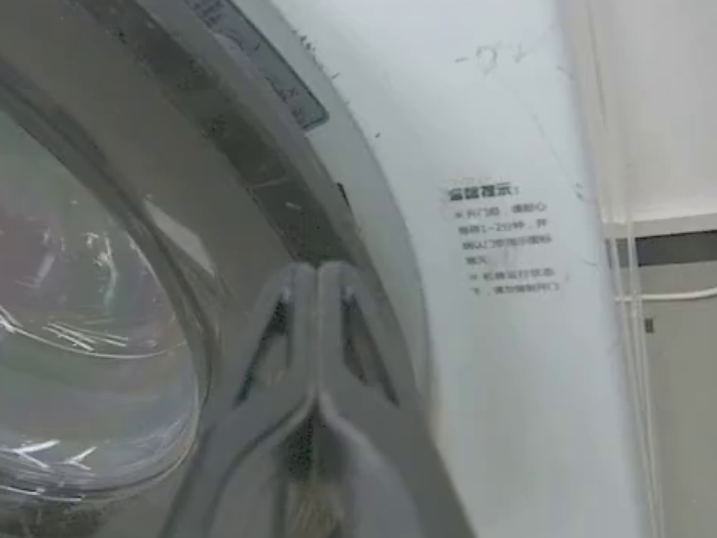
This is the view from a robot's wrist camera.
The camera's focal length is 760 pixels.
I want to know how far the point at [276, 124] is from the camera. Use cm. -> I'd estimate 19.3 centimeters.
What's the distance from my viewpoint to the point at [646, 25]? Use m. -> Around 0.716 meters.
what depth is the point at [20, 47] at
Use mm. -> Roughly 193 millimeters.
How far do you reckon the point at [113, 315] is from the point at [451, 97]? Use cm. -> It comes to 23.1 centimeters.
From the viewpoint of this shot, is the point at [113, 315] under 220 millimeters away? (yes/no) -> No.
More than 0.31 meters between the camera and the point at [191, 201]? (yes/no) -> No.
